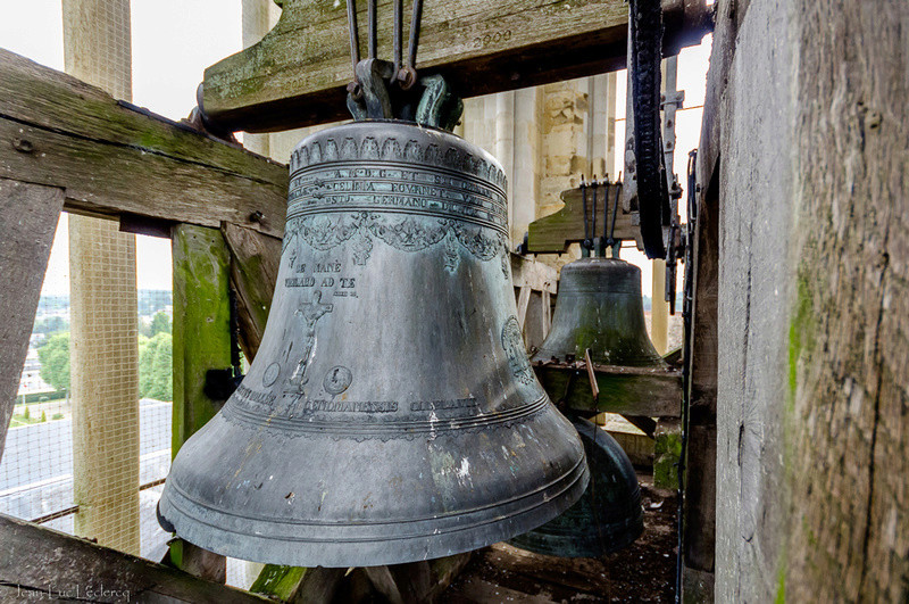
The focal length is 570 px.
- Camera-to-large bronze bell located at (381, 373) range? Answer in a sentence.
- The depth is 1.17 metres.
- Guess how far the weathered wooden post located at (197, 354) is from the lens. Answer in a sentence.
- The camera is 1.65 metres from the weathered wooden post located at (197, 354).
- Ranking the surface at (306, 342) and the surface at (114, 75) by distance from the camera, which comes out farther? Answer in a sentence.
- The surface at (114, 75), it's more distant.
